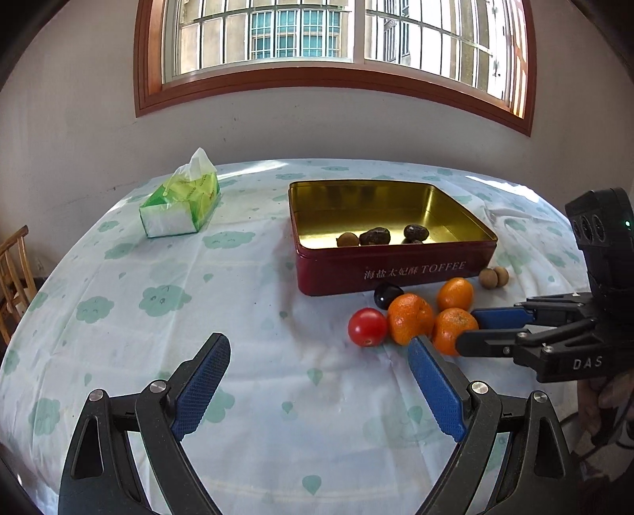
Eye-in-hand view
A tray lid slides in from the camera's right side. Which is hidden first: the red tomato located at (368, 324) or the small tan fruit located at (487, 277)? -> the small tan fruit
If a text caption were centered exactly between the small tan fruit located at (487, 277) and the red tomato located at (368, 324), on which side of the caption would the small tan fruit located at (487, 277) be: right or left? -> right
